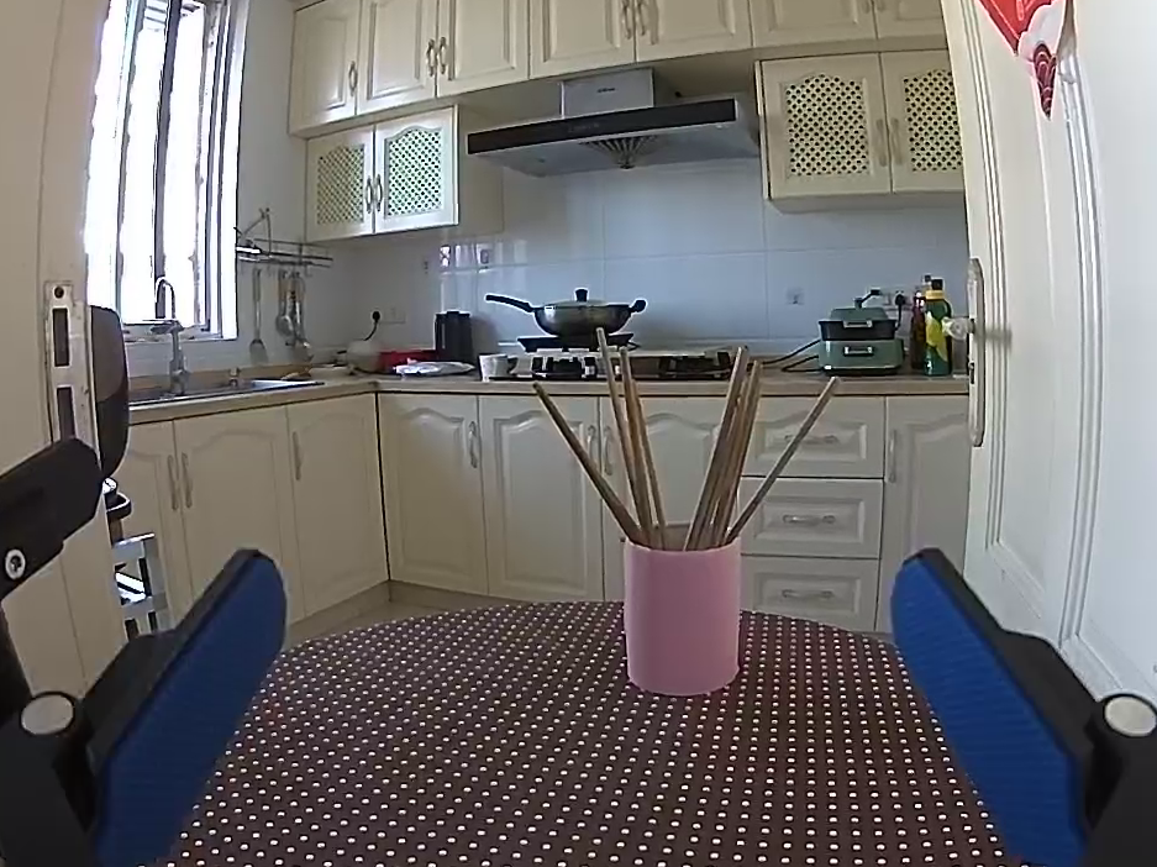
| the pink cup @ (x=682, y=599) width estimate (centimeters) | 7.6 |
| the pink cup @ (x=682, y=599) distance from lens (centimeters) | 46.9 |
